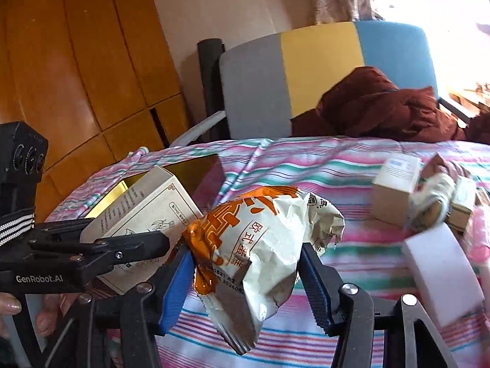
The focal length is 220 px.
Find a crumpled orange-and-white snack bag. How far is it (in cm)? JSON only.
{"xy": [257, 240], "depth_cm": 9.7}
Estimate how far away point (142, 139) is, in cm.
119.2
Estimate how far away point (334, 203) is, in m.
0.279
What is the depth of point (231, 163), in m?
0.459
